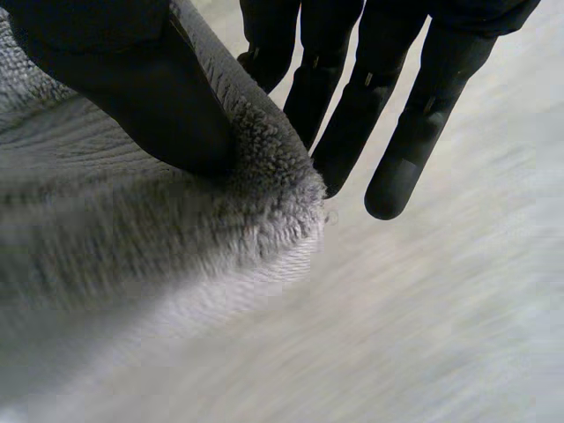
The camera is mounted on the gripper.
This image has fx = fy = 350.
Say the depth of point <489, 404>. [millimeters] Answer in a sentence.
The distance from the camera to point <489, 404> is 541 millimeters.

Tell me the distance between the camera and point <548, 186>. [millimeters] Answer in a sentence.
Seen from the camera, point <548, 186> lies at a depth of 581 millimeters.

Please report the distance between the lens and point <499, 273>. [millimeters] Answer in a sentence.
The picture puts point <499, 273> at a depth of 559 millimeters.

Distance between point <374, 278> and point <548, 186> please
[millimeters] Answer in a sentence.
The vector from point <374, 278> to point <548, 186> has a length of 344 millimeters.

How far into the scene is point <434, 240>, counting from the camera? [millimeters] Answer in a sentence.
The z-distance from the camera to point <434, 240> is 550 millimeters.

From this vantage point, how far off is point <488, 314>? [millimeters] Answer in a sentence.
Judging by eye, point <488, 314> is 552 millimeters from the camera.

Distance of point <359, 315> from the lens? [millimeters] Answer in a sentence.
The camera is separated from point <359, 315> by 526 millimeters.

